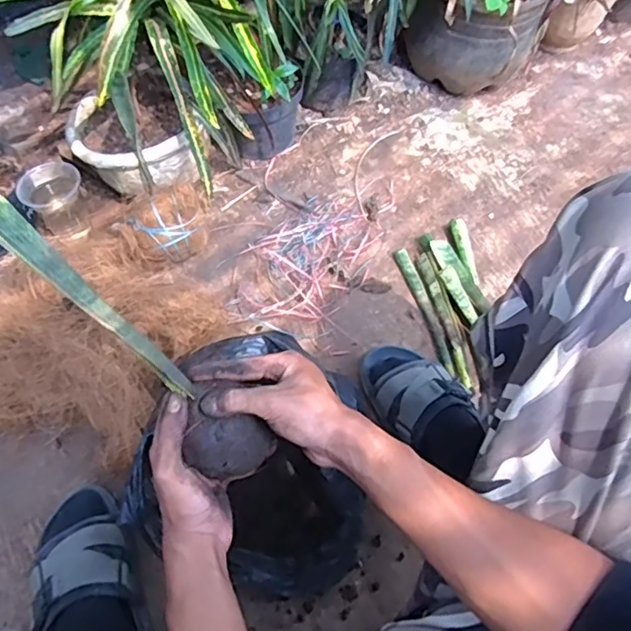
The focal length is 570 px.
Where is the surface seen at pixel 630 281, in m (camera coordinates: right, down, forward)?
(0.189, -0.021, 0.342)

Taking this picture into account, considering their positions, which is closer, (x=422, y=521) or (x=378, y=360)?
(x=422, y=521)

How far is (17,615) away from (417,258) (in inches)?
27.12

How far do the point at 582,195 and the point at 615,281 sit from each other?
69 mm

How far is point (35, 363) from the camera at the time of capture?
2.450 ft

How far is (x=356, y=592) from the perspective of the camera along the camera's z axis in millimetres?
688

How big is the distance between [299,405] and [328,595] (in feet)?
1.16

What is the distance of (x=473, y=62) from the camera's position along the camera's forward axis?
0.97 meters

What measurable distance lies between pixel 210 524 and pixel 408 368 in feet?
1.23

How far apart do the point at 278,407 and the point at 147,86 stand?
67.6cm

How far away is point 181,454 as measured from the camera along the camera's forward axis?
1.457 ft

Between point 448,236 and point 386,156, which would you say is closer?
point 448,236

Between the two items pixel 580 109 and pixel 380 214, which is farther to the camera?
pixel 580 109

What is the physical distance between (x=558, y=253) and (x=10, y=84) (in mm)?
1086

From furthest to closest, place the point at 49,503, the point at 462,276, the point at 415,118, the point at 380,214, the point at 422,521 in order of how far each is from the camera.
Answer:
the point at 415,118
the point at 380,214
the point at 462,276
the point at 49,503
the point at 422,521

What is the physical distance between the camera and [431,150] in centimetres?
99.7

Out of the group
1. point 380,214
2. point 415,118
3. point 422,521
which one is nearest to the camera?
point 422,521

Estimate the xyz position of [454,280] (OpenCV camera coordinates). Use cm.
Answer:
(20.4, -5.4, 83.4)

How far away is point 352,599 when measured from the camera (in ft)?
2.24

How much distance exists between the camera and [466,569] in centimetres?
38.1

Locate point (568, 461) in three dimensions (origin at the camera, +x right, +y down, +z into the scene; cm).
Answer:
(16.5, 9.4, 38.4)

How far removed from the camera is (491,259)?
890mm

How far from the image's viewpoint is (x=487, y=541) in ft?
1.24
